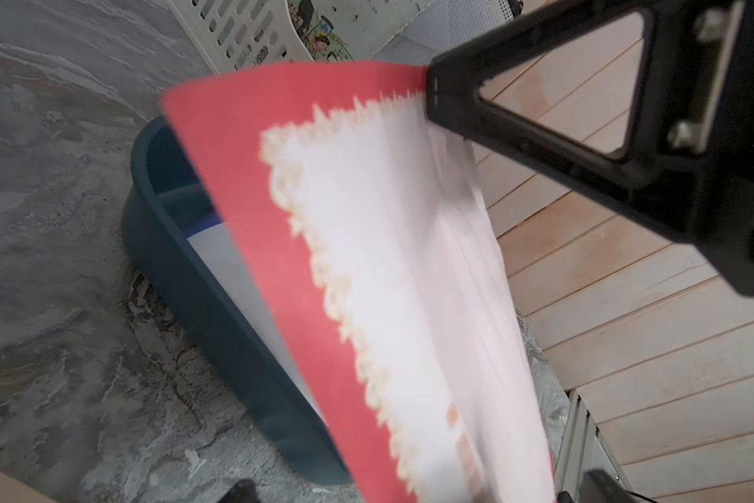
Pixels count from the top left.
Question: Q: in the end effector's frame, how should the end effector translate to align with the stationery paper sheet seen at (345, 192)?
Answer: Left 0.013 m, up 0.069 m.

